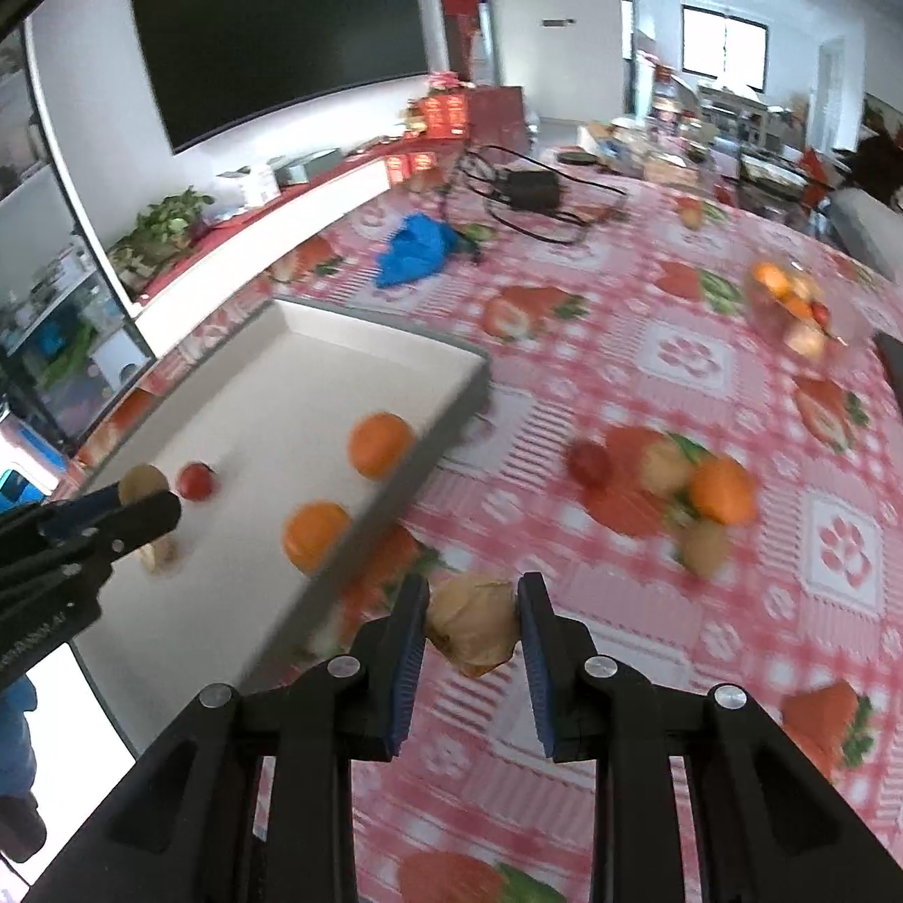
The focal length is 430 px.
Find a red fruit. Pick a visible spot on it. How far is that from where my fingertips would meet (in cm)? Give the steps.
Where the fingertips would meet: at (476, 592), depth ~ 12.9 cm
Red fruit: at (590, 465), depth ~ 20.9 cm
Ahead = object depth - fingertip depth = 20.9 - 12.9 = 8.0 cm
Right of the fingertips ~ 5.8 cm
Down from the fingertips ~ -4.1 cm
Total distance = sqrt(ahead**2 + right**2 + down**2) = sqrt(8.0**2 + 5.8**2 + (-4.1)**2) = 10.7 cm
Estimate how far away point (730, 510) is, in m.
0.178
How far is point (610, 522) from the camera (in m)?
0.208
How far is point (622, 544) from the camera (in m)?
0.201
